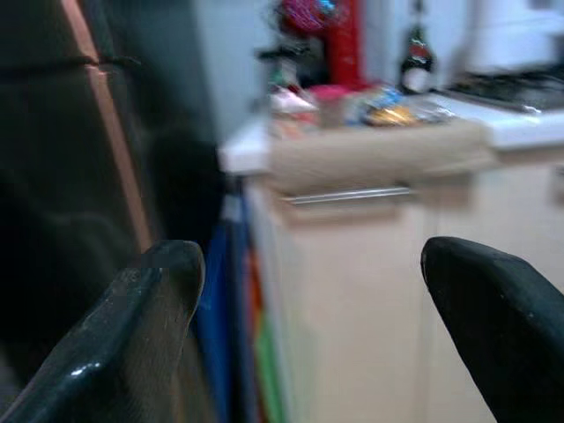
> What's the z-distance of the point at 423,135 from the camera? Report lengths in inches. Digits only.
21.9
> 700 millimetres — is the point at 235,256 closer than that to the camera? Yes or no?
yes
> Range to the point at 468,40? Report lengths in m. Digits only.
0.846
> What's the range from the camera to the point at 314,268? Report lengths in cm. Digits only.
66.8
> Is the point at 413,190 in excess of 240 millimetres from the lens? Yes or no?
yes
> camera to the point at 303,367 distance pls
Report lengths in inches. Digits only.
30.6
